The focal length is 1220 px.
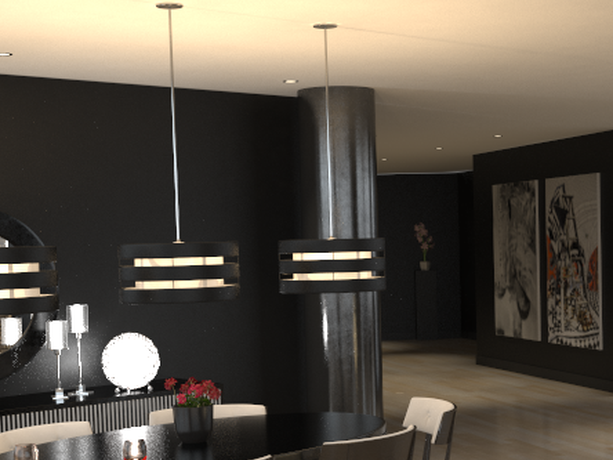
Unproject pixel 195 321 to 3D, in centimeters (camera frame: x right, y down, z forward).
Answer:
(-76, 63, 850)

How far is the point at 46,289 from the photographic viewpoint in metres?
7.78

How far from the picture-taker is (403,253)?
65.9ft

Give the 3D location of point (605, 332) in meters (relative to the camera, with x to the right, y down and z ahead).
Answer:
(3.15, 1.07, 12.63)

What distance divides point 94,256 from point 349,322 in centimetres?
180

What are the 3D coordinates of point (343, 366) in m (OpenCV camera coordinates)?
(0.26, 0.96, 8.51)

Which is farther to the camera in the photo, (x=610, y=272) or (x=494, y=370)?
(x=494, y=370)

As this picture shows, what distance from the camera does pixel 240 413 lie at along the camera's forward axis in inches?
256

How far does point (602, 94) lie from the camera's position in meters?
9.33

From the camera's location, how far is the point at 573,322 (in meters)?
13.2

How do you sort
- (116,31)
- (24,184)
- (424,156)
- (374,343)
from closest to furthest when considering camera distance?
(116,31) < (24,184) < (374,343) < (424,156)

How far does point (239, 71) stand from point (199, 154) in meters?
1.01

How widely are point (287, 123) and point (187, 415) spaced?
3.92 meters

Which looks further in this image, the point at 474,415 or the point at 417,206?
the point at 417,206

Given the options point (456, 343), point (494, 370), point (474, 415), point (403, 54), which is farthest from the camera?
point (456, 343)

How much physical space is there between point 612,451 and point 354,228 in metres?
2.69

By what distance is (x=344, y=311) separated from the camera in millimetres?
8516

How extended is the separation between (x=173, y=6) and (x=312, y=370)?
3.70 metres

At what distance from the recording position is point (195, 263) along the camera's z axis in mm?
5394

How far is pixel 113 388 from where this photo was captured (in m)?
7.82

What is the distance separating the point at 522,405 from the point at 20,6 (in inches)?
298

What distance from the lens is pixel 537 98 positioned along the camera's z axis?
31.3 ft
